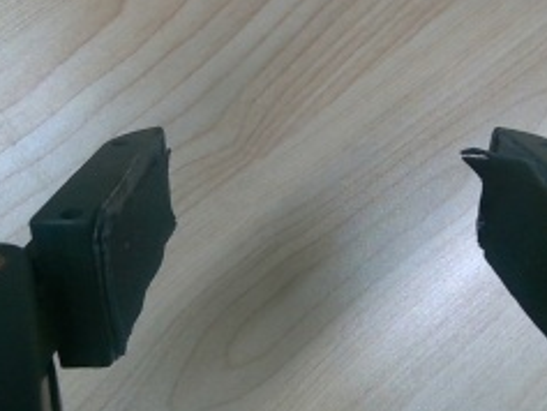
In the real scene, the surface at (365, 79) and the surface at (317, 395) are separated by 107 mm, point to point.
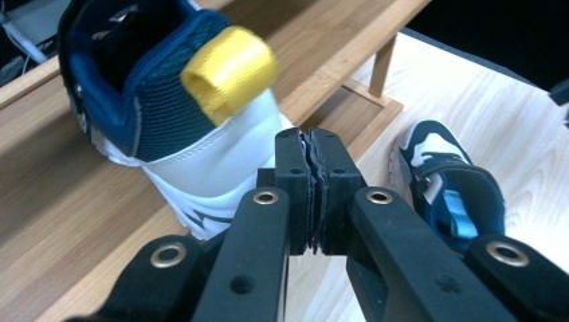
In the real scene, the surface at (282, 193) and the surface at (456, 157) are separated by 310 mm, point to point.
